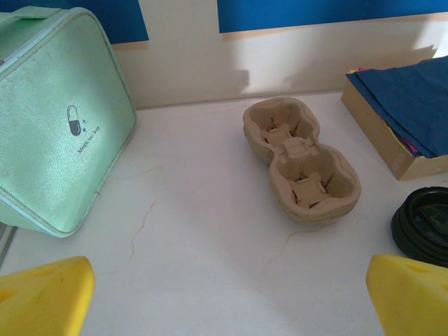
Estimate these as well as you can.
Estimate the straight-line distance from the gripper tips to the box @ <383, 138>. 42.5 cm in a straight line.
Which way should I jog the tool to line it up with the mint green pouch @ <56, 119>, left or right? Left, that's it.
Please say whether the cardboard cup carrier @ <301, 156> lies to the right of the robot's hand. Yes.
How far to go forward till I'm level with the mint green pouch @ <56, 119>? The mint green pouch @ <56, 119>: 25.3 cm.
Would the gripper still be short of the cardboard cup carrier @ <301, 156> after advancing 50 cm in the direction it points? No.
